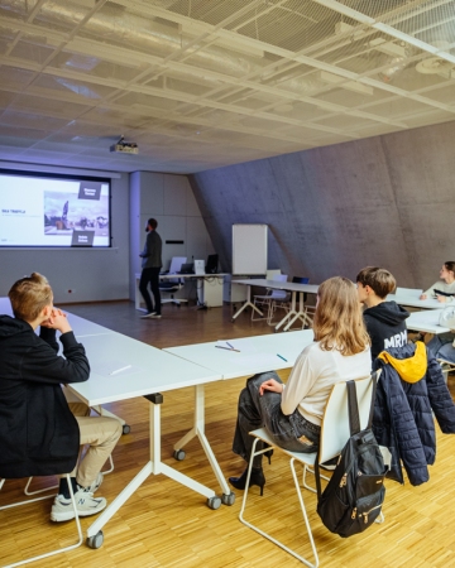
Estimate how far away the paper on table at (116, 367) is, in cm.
248.0
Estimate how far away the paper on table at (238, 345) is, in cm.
308.2
